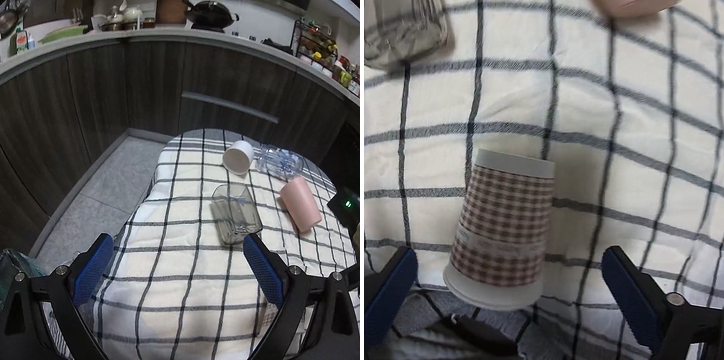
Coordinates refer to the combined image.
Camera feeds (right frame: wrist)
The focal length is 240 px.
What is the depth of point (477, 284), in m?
0.135
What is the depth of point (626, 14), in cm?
13.3
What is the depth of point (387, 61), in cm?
14.9
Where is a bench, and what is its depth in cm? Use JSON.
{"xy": [642, 132], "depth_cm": 16.7}
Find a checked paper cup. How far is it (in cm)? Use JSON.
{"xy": [505, 230], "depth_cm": 13.4}
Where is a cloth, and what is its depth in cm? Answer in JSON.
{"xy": [435, 163], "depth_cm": 19.0}
